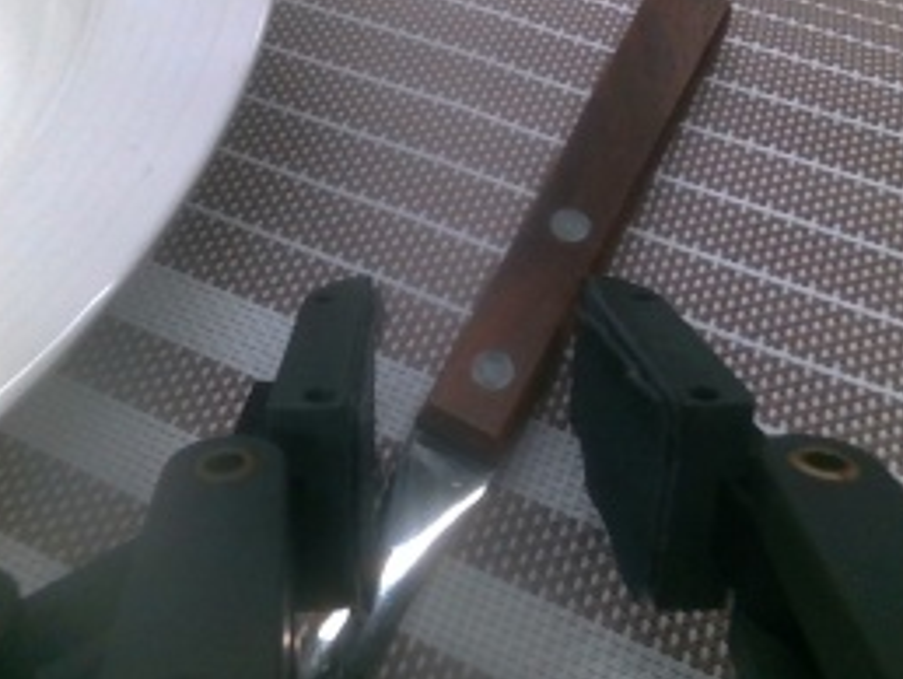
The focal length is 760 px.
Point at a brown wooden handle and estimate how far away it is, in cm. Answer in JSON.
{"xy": [509, 337], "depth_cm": 10.5}
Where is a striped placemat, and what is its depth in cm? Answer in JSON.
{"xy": [876, 232], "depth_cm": 12.2}
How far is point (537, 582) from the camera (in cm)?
9.7
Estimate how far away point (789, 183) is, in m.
0.127
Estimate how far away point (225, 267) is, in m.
0.121
